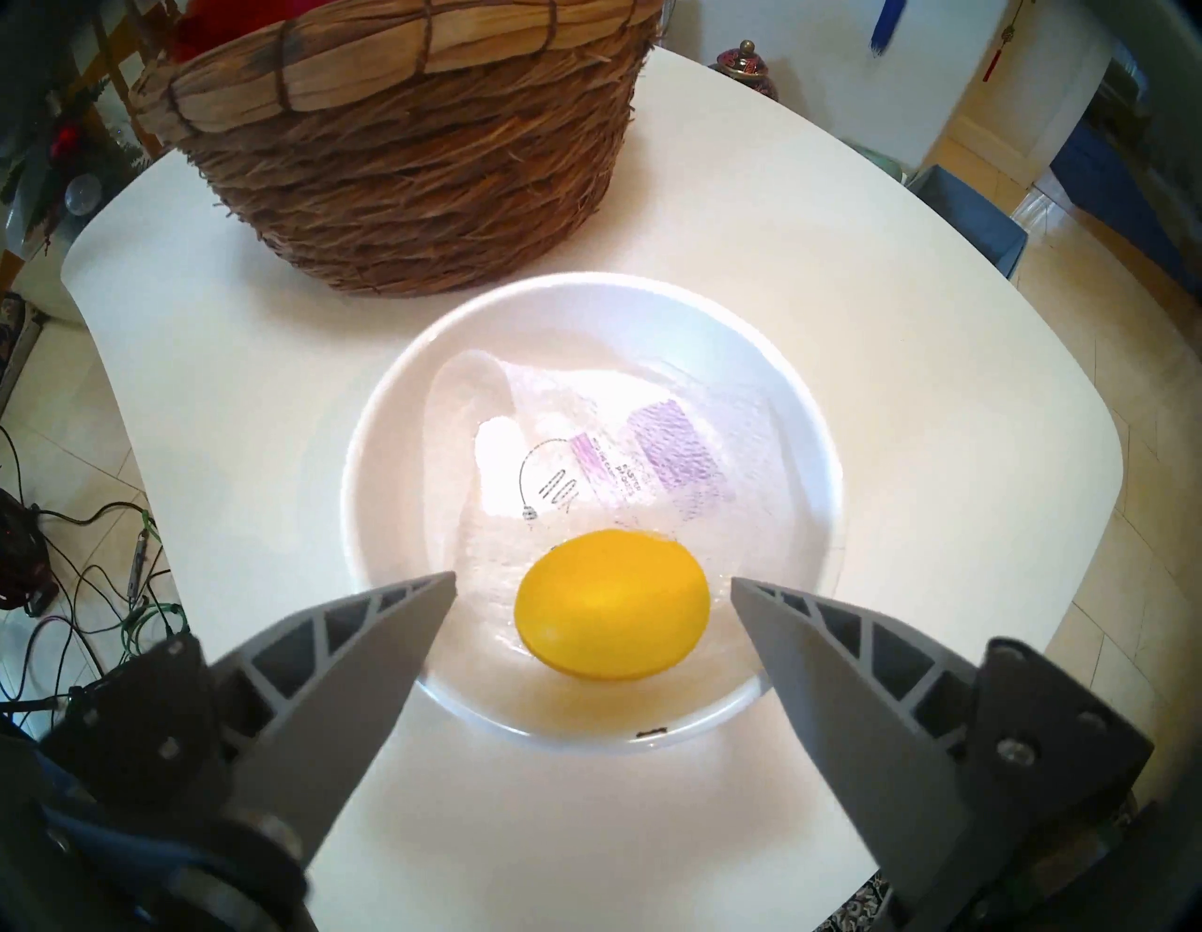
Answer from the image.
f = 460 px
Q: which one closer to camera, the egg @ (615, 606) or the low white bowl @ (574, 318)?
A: When the egg @ (615, 606) and the low white bowl @ (574, 318) are compared by distance to the camera, the closer is the egg.
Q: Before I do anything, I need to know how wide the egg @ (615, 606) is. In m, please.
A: From the image, the width of the egg @ (615, 606) is estimated at 0.048 m.
